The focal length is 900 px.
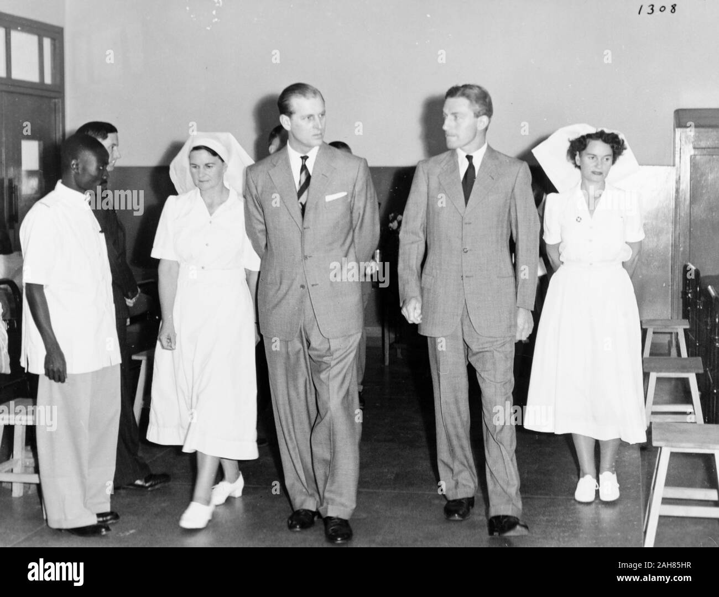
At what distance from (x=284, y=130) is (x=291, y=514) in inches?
106

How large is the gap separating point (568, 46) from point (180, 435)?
6.08 metres

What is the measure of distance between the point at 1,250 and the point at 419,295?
6000 millimetres

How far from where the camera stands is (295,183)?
3.91m

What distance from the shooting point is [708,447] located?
3.56m

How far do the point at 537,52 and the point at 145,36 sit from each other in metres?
4.10

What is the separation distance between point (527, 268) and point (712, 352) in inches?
85.1

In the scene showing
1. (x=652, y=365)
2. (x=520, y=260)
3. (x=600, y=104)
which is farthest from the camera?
(x=600, y=104)

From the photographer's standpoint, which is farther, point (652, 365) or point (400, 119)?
point (400, 119)

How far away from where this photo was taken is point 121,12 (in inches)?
378

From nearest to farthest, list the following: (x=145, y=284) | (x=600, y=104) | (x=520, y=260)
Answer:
(x=520, y=260), (x=145, y=284), (x=600, y=104)

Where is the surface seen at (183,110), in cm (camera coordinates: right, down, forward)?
(-188, -200, 959)

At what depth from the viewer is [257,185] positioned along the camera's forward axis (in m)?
3.98

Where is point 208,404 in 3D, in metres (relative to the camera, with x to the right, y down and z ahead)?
(-0.68, 0.48, 4.07)

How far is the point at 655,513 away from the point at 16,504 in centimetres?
303

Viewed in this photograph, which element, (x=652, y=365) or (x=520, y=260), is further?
(x=652, y=365)

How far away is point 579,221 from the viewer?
439 centimetres

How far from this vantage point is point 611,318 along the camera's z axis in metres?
4.39

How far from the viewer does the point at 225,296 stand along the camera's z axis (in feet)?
13.5

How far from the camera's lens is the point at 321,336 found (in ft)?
12.8

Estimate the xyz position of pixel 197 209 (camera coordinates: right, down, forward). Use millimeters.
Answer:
(-745, -408, 4133)

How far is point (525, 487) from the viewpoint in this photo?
15.5ft

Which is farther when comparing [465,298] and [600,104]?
[600,104]
